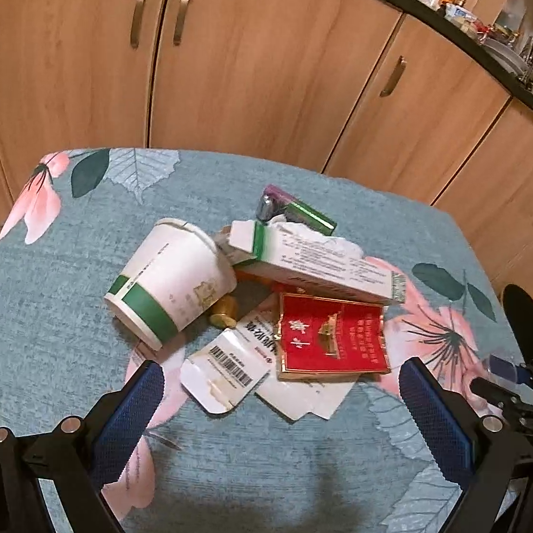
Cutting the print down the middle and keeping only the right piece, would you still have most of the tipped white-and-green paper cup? no
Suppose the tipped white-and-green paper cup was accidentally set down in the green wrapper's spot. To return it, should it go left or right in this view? left
